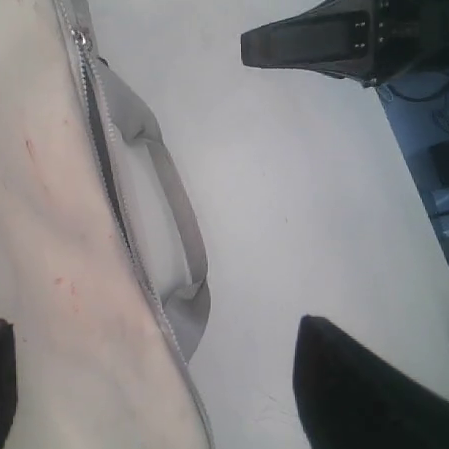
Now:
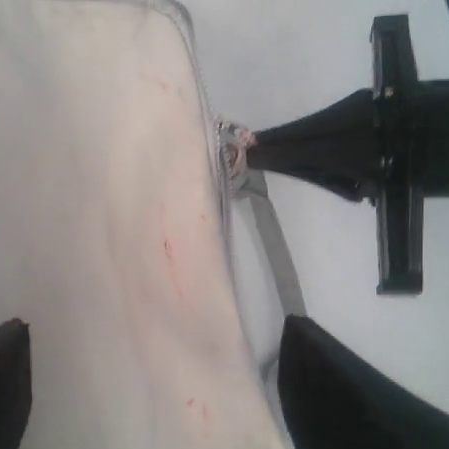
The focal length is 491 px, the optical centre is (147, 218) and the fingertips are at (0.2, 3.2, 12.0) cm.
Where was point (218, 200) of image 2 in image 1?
[82, 107]
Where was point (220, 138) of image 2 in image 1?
[81, 52]
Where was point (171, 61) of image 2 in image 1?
out of view
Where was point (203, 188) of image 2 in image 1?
[65, 97]
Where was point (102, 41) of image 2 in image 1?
out of view
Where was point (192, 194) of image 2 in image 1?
[53, 102]
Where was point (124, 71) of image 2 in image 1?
out of view
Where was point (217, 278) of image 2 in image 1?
[86, 174]
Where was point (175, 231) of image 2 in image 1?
[36, 132]
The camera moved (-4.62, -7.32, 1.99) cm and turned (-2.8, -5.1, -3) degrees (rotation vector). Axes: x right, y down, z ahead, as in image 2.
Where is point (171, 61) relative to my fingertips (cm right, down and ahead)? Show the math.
Match in image 1: out of view, so can't triangulate
Depth ~ 24.8 cm
Right of the camera = (x - centre x) * depth / focal length = (171 - 147) * 24.8 / 491 = 1.2 cm
Down from the camera = (y - centre y) * depth / focal length = (61 - 218) * 24.8 / 491 = -7.9 cm
Offset = (right, down, depth) - fingertips = (1.2, -7.9, 24.8) - (0.2, 3.2, 12.0) = (1.0, -11.1, 12.8) cm
Between the fingers? no
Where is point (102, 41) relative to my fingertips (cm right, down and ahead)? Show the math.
Match in image 1: out of view, so can't triangulate
Depth ~ 25.2 cm
Right of the camera = (x - centre x) * depth / focal length = (102 - 147) * 25.2 / 491 = -2.3 cm
Down from the camera = (y - centre y) * depth / focal length = (41 - 218) * 25.2 / 491 = -9.1 cm
Offset = (right, down, depth) - fingertips = (-2.3, -9.1, 25.2) - (0.2, 3.2, 12.0) = (-2.5, -12.3, 13.2) cm
Between the fingers? no
